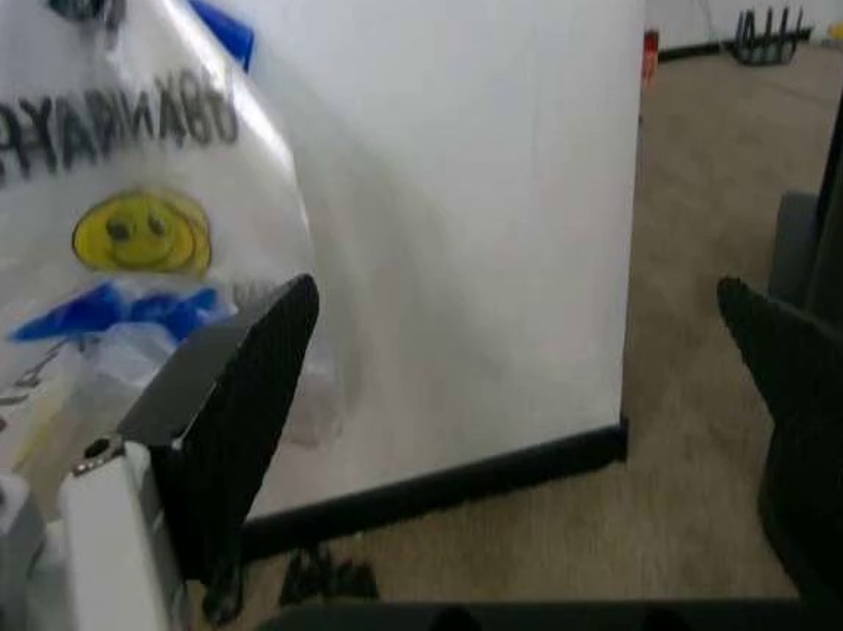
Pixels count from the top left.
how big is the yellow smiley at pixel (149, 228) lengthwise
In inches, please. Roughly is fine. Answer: 4 inches
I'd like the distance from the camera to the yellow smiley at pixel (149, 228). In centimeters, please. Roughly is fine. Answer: 44 centimeters
